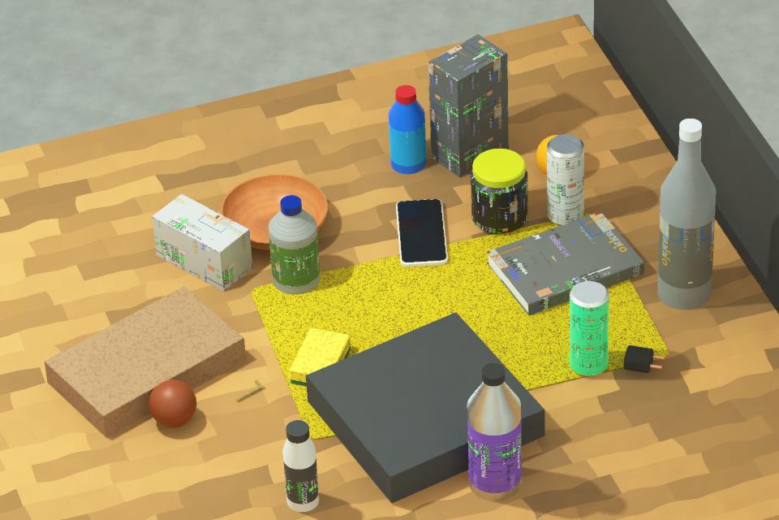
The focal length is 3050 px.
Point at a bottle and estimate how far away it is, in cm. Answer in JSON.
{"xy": [686, 226], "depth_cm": 417.7}
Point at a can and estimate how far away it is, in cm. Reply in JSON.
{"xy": [589, 328], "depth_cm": 411.7}
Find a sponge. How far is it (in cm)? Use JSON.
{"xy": [318, 353], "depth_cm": 419.4}
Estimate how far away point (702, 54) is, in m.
4.449
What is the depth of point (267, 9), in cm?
631.5
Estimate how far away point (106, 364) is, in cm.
417.5
